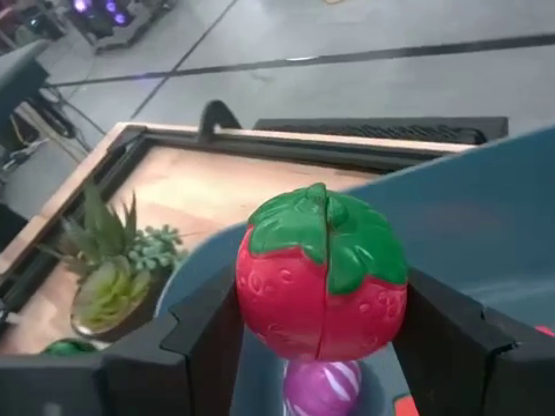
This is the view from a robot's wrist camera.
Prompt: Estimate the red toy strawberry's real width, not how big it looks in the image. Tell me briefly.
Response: Maybe 0.038 meters.

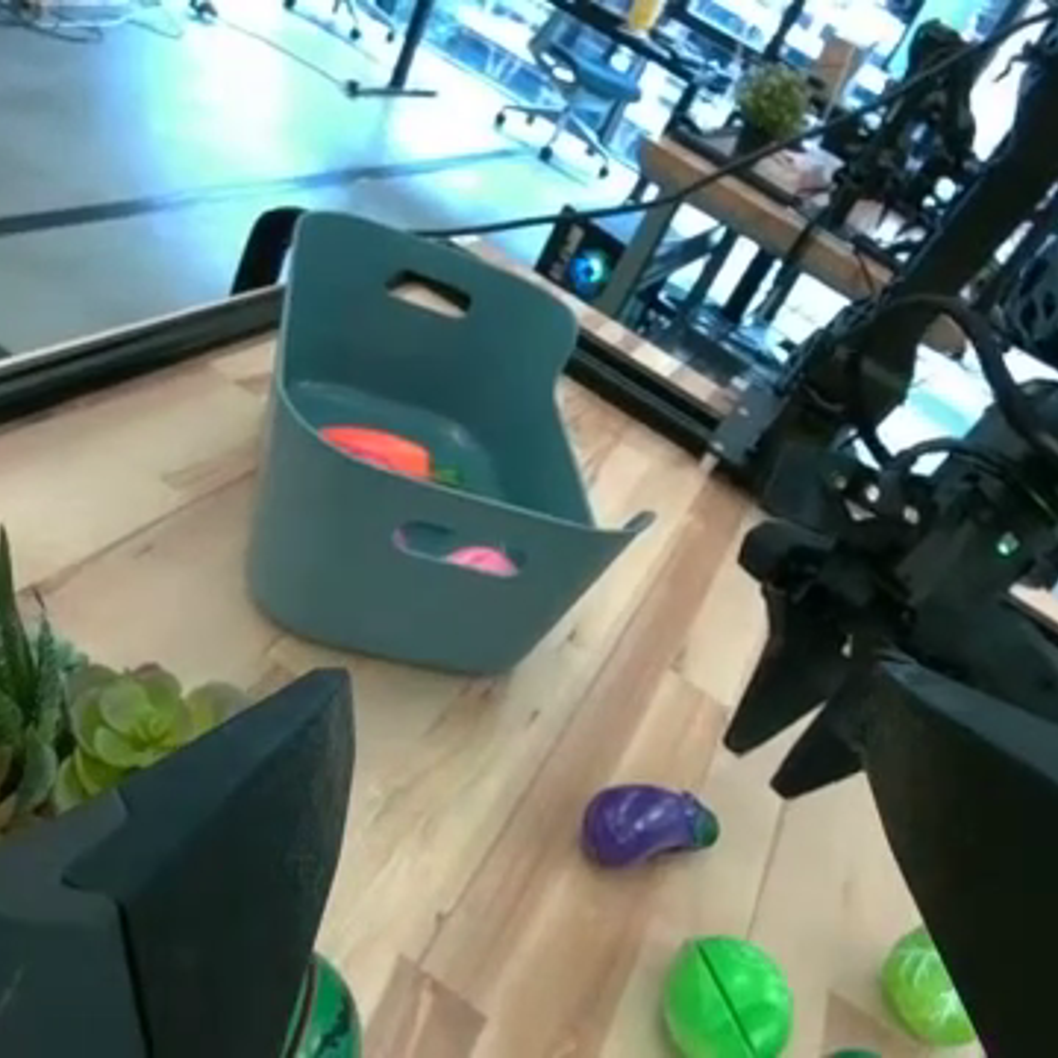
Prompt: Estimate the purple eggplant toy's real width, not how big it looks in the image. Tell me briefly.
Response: Maybe 0.035 meters.

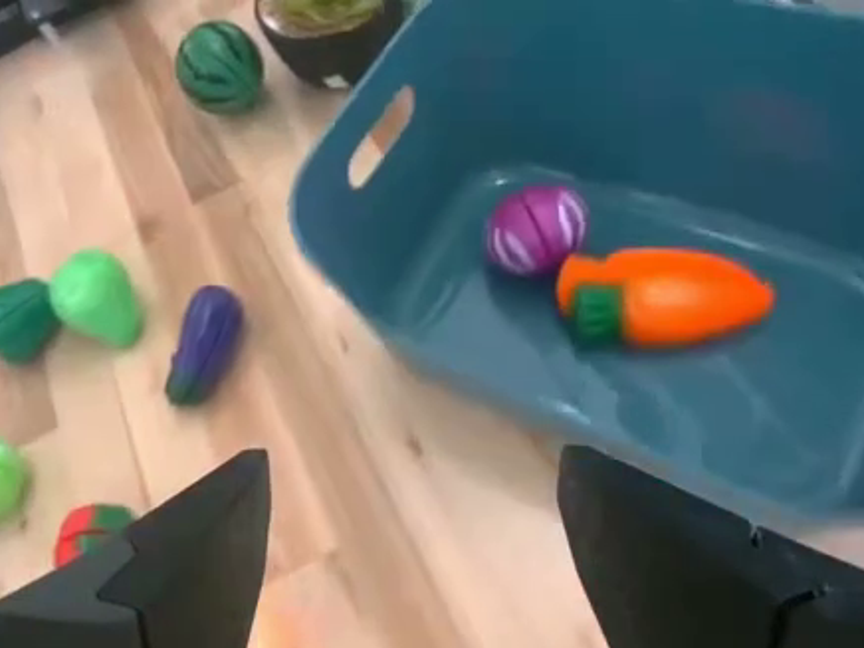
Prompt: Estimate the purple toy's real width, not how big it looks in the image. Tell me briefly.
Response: Maybe 0.050 meters.

